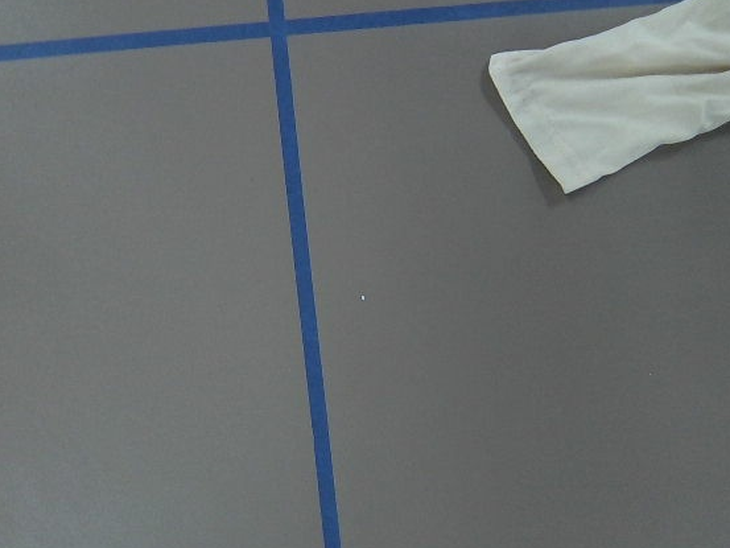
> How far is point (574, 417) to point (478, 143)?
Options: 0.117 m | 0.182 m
0.182 m
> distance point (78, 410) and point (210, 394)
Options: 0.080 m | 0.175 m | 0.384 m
0.080 m
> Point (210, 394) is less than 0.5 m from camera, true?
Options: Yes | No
Yes
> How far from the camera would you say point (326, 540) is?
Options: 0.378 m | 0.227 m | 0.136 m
0.378 m
